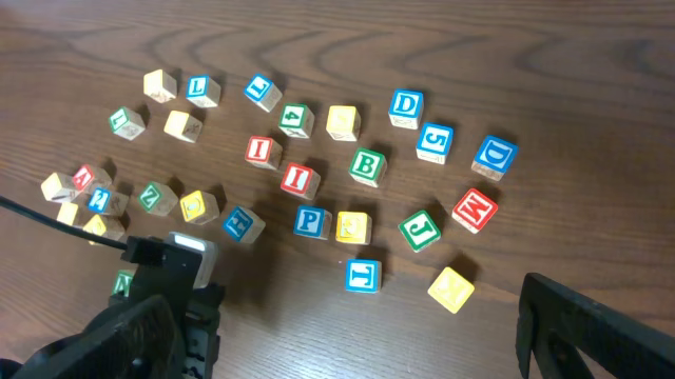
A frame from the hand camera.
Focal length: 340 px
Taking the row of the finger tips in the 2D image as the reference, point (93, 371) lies below it.
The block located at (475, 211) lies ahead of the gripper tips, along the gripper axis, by 21 cm.
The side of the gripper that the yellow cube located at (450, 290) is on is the right.
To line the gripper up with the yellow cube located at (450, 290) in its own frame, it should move 10 cm right and 14 cm down.
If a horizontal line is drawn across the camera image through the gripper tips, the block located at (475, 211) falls above it.
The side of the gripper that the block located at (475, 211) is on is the right.
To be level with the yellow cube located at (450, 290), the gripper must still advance 17 cm.
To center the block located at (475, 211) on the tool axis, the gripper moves 13 cm right and 8 cm down.
